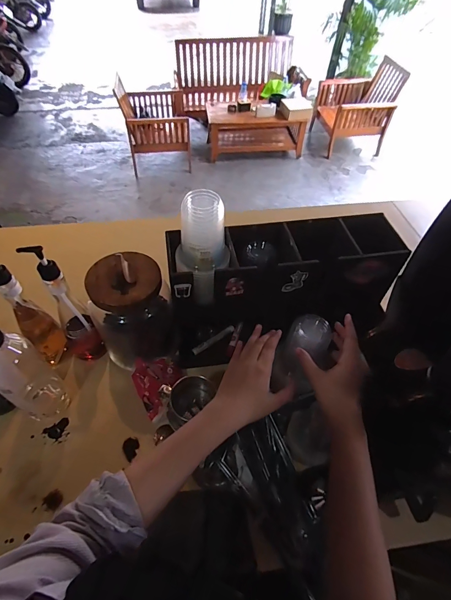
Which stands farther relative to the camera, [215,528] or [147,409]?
[147,409]

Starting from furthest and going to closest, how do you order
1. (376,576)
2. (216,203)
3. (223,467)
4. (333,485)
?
(223,467) > (216,203) > (333,485) > (376,576)

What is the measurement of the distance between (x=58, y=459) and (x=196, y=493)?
0.252 m

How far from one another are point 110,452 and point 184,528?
182 millimetres

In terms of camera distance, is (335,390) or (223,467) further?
(223,467)

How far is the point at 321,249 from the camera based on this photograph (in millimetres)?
625

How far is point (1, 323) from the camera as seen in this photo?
78.3cm

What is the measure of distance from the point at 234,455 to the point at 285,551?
156 millimetres

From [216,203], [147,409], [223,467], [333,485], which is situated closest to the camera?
[333,485]

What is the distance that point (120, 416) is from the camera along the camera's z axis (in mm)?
609

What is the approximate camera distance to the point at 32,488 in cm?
52.2

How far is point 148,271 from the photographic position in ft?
1.833

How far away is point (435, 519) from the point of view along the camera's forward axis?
53.6cm

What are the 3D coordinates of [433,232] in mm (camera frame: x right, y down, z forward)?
(329, -106, 539)

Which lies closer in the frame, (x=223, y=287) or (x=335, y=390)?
(x=335, y=390)

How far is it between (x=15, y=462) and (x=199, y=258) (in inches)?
18.80

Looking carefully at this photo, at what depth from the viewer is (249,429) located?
571mm

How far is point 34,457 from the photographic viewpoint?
1.818 feet

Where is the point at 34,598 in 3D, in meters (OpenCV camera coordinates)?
(-0.150, 0.234, 0.241)

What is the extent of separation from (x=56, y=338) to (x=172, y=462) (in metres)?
0.389

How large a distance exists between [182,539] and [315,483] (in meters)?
0.230

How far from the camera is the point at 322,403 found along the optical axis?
1.474 ft

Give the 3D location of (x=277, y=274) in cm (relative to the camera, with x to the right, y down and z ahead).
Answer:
(9.6, -4.7, 61.4)
